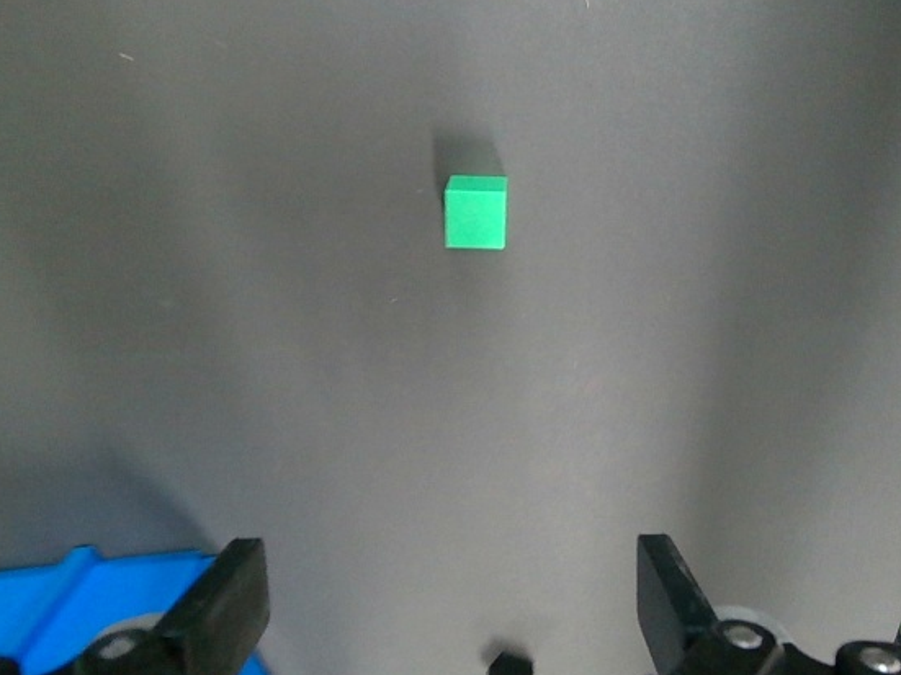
**How much reach is still needed along the approach axis to get level with the green cube at [475, 211]? I need it in cm.**
21.8

**vertical offset, wrist-cam image, gripper line to the green cube at [475, 211]
I need it in cm.**
11.8 up

